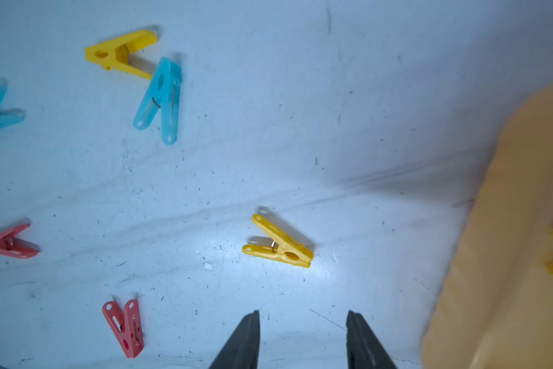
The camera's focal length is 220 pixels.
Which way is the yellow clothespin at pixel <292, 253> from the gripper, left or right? left
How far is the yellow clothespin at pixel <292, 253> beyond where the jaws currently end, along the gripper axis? about 8.0cm
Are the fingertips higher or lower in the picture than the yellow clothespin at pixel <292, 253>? lower
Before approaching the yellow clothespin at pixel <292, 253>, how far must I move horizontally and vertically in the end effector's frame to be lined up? left 1.1cm and down 2.9cm
